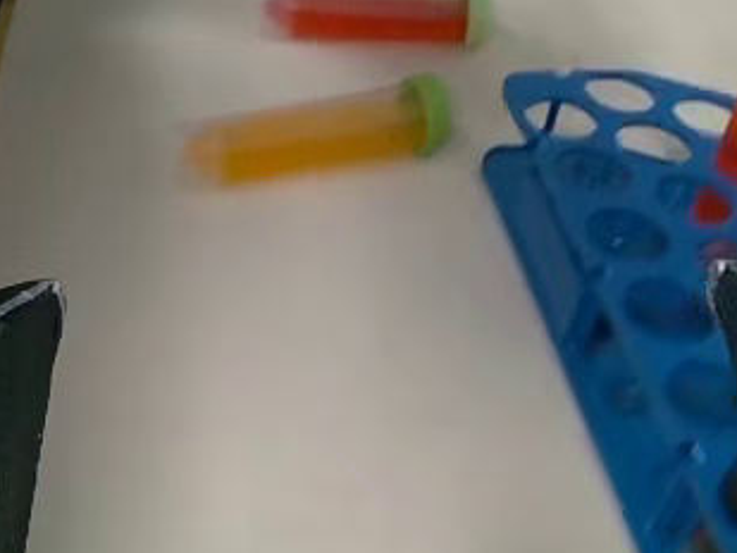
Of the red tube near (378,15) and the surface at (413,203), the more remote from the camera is the red tube near (378,15).
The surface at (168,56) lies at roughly 0.454 m from the camera.
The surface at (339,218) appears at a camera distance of 0.380 m.
